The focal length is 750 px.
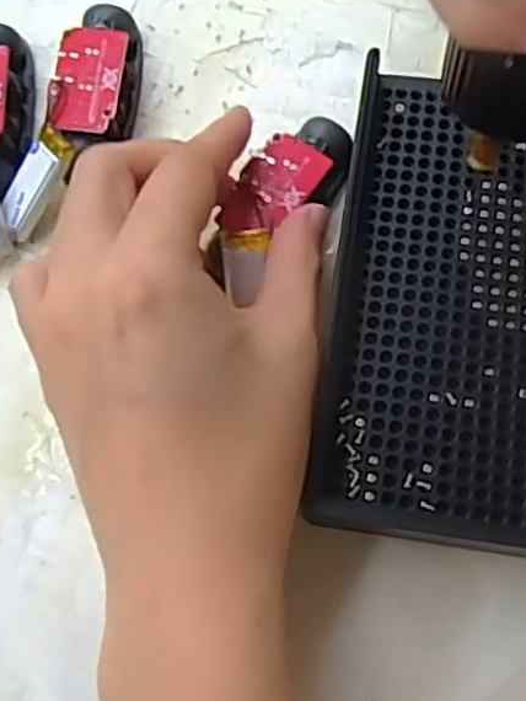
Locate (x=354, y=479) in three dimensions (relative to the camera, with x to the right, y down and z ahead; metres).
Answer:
(0.024, 0.033, 0.197)

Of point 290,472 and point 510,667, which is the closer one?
point 290,472

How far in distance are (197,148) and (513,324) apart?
0.098 m

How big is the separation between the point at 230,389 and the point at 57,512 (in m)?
0.080

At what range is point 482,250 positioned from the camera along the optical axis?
0.212 metres

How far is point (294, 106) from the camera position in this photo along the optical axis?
24.8 centimetres

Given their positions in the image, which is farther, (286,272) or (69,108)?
(69,108)

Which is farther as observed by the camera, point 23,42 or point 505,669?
point 23,42

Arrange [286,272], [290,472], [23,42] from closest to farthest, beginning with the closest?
[290,472] → [286,272] → [23,42]

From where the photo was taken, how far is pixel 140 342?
0.162 meters

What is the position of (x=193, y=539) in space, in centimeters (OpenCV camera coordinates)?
(-1.5, 4.0, 16.5)

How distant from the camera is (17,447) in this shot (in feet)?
0.729

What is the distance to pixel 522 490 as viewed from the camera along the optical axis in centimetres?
19.3

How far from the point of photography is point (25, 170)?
0.230 metres

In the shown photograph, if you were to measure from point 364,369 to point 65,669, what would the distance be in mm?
112

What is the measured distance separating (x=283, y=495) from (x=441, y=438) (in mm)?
53

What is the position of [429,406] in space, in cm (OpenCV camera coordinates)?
(4.5, 1.5, 20.1)

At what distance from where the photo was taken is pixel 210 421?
163 mm

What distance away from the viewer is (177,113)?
249mm

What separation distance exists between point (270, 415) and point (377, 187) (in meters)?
0.085

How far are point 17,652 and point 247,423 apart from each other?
9.7 centimetres

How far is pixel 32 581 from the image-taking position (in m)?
0.211

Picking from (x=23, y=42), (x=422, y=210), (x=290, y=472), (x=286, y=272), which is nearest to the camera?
(x=290, y=472)
